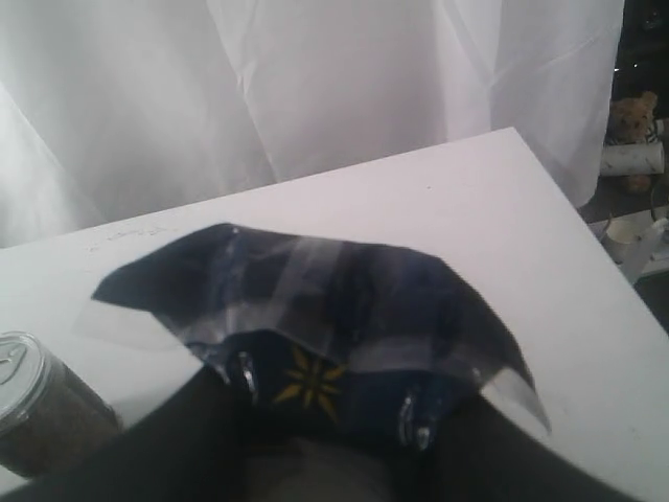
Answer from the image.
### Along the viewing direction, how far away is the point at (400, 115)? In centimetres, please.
Approximately 61.1 centimetres.

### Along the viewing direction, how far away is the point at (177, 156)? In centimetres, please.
Approximately 60.7 centimetres.

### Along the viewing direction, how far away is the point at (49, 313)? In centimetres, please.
Approximately 55.5 centimetres.

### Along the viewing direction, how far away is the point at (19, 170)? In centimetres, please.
Approximately 59.1 centimetres.

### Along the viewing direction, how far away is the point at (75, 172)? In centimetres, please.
Approximately 60.2 centimetres.

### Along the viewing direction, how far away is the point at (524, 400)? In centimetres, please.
Approximately 37.8 centimetres.

